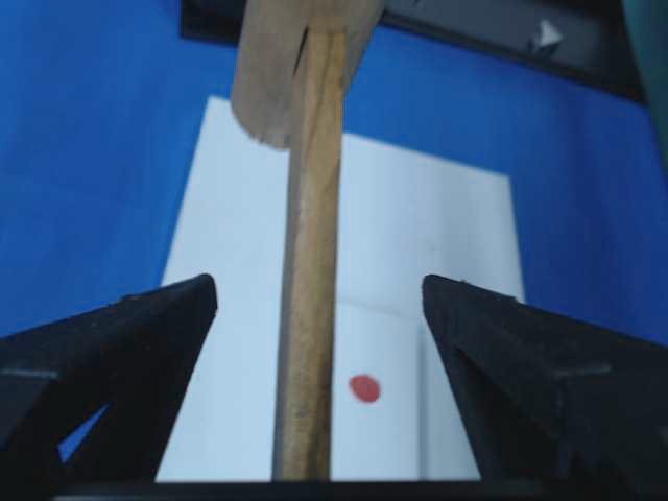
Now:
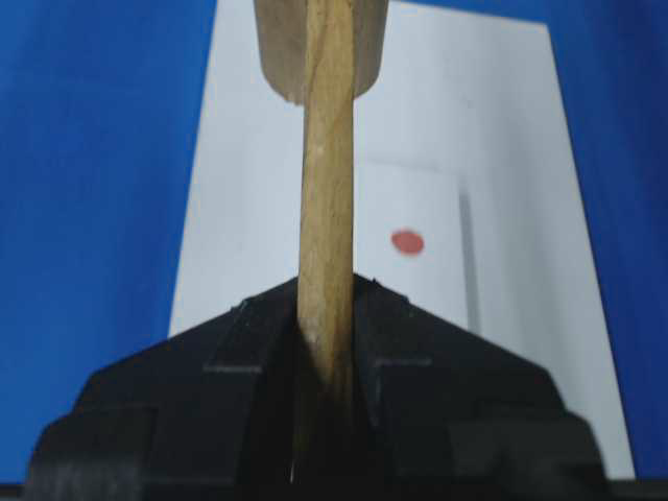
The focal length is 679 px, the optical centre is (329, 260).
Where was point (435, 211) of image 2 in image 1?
[394, 358]
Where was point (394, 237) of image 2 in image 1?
[352, 381]
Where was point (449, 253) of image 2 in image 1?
[404, 403]
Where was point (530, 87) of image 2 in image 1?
[490, 236]
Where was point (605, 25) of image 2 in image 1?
[561, 182]
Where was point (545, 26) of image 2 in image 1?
[507, 178]
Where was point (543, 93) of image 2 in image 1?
[501, 243]
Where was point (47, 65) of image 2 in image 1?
[25, 171]
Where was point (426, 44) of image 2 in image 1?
[396, 185]
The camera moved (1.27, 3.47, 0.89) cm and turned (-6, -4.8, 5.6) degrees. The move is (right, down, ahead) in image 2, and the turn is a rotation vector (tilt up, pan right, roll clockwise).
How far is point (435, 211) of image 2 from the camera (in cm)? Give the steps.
Match in image 1: (394, 358)
Lens distortion: small
Corrected for the turn = (394, 358) rotated by (6, 4.8, -5.6) degrees = (457, 277)
Disparity in y = 277 - 211 = 66 px
Pixels from centre = 277 - 260 = 17 px
Depth = (focal length * move down - pixels from centre * move ahead) / disparity = (679 * 3.47 - 17 * 0.89) / 66 = (2356.13 - 15.13) / 66 = 2341 / 66 = 35.5 cm
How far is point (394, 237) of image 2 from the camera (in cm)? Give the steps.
Match in image 1: (352, 381)
Lens distortion: small
Corrected for the turn = (352, 381) rotated by (6, 4.8, -5.6) degrees = (417, 304)
Disparity in y = 304 - 237 = 67 px
Pixels from centre = 304 - 260 = 44 px
Depth = (focal length * move down - pixels from centre * move ahead) / disparity = (679 * 3.47 - 44 * 0.89) / 67 = (2356.13 - 39.16) / 67 = 2316.97 / 67 = 34.6 cm
